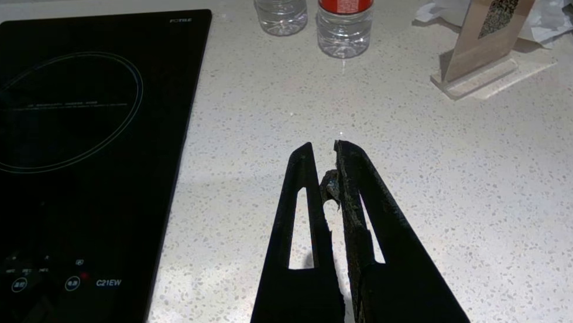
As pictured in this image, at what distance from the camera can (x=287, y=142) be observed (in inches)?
15.57

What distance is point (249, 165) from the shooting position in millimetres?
383

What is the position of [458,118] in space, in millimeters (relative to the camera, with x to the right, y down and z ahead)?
(182, -45, 391)

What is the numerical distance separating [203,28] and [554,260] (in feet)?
1.56

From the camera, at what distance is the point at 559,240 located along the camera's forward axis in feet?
1.02

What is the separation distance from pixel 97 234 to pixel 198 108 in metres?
0.17

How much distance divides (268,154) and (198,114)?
10.1 centimetres

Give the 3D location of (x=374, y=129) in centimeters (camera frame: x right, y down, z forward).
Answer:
(9.3, -3.3, 39.3)

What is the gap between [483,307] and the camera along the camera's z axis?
285mm

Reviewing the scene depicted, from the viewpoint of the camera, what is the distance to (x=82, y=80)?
47.6 centimetres

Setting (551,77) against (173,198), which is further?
(551,77)

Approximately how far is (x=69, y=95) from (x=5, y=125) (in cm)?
7.4

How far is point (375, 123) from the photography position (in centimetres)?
39.8

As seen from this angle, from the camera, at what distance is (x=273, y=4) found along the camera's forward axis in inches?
18.13

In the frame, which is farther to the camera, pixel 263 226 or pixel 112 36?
pixel 112 36

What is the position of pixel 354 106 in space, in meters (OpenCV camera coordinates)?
(0.076, -0.060, 0.414)

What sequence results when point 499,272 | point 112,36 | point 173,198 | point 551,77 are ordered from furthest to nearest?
point 112,36, point 551,77, point 173,198, point 499,272

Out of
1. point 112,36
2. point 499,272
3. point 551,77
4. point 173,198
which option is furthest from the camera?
point 112,36

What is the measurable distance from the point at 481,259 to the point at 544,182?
0.11 meters

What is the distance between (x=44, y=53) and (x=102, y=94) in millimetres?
133

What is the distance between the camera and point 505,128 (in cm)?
37.8

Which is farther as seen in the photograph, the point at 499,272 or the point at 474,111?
the point at 474,111

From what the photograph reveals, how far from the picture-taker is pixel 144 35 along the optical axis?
0.52 metres
